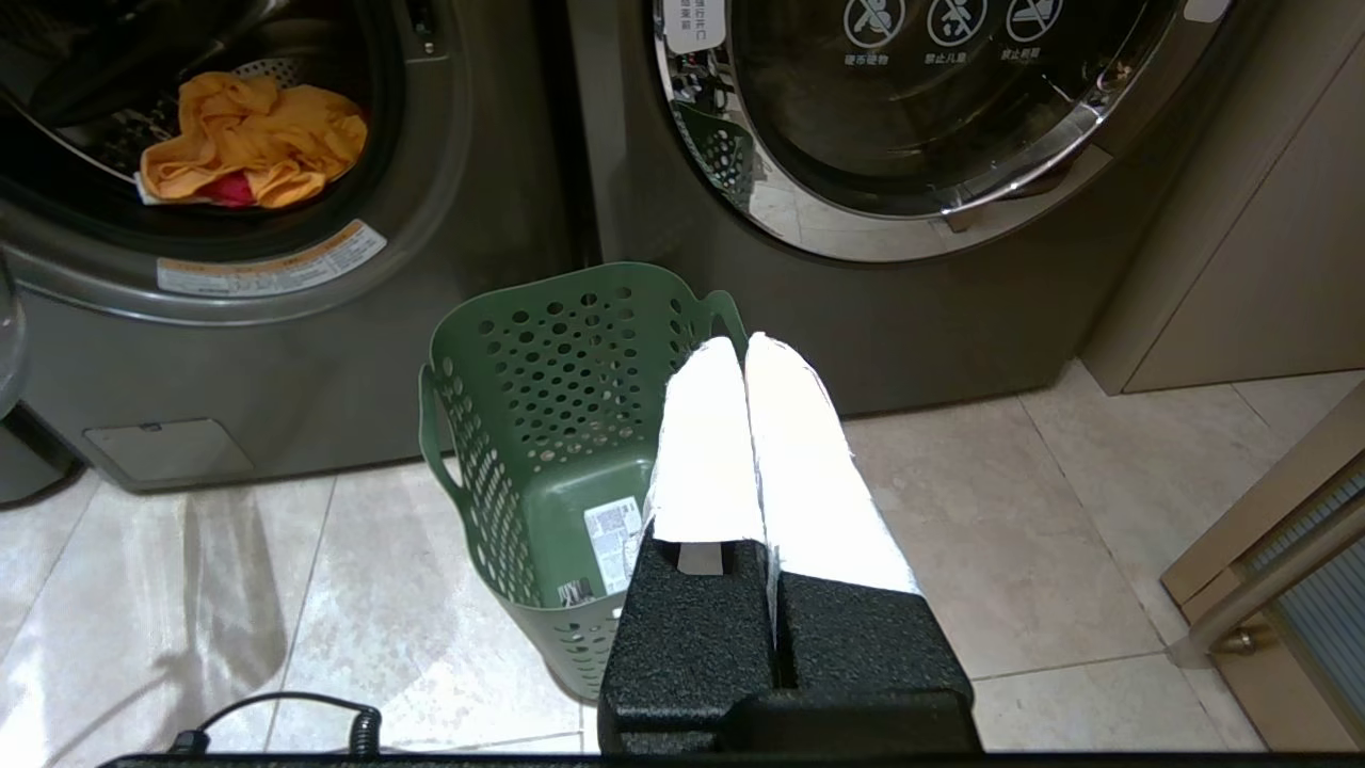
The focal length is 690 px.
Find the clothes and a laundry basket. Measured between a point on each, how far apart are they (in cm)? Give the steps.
Clothes: at (250, 139), depth ≈ 78.6 cm
Laundry basket: at (534, 426), depth ≈ 87.4 cm
Offset across the image ≈ 45.3 cm
Depth offset = 87.4 - 78.6 = 8.8 cm
Total distance = √(offset across the image² + depth offset²) = √(45.3² + 8.8²) = 46.1 cm
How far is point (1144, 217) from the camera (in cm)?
79.5
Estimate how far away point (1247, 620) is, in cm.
69.9
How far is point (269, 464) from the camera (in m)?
0.929
